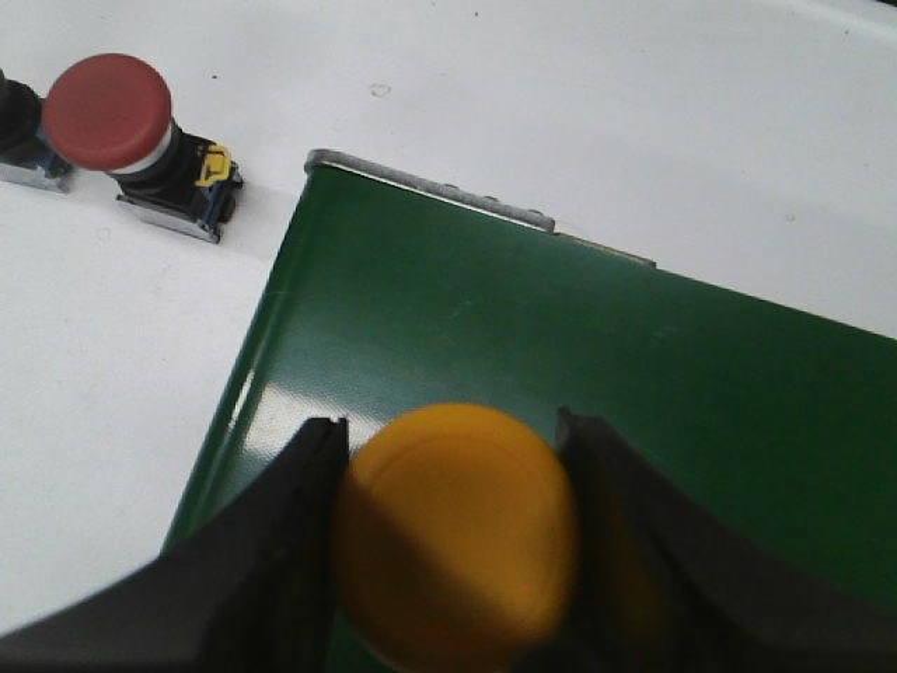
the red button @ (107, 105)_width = 38 mm
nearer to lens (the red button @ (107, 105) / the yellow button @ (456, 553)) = the yellow button
